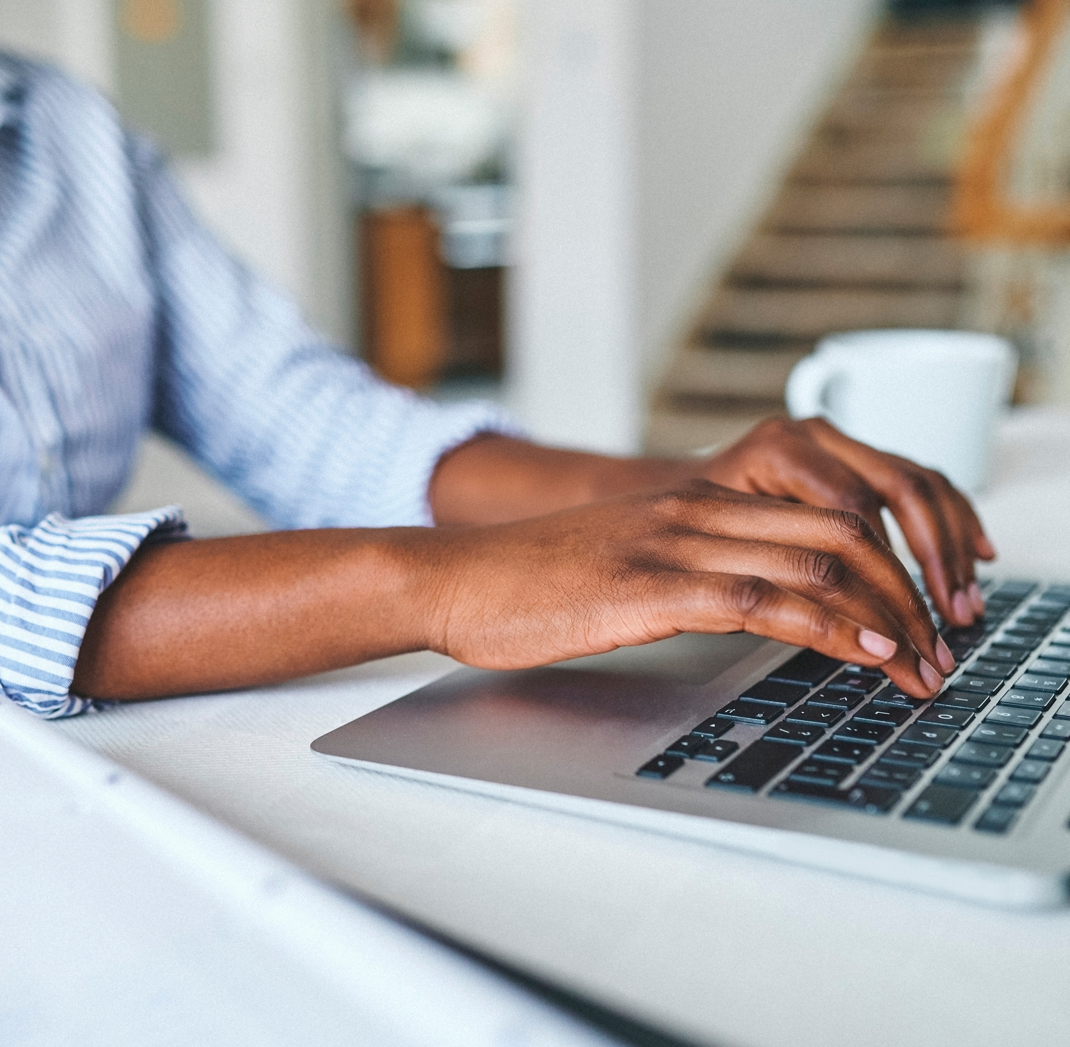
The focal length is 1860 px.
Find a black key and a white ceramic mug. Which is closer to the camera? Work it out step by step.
Black key: pixel (840, 796), depth ≈ 52.9 cm
White ceramic mug: pixel (912, 395), depth ≈ 92.3 cm
Depths: 52.9 < 92.3
Closer to the camera: black key
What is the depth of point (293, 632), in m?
0.644
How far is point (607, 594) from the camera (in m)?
0.610
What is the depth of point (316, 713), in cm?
63.5
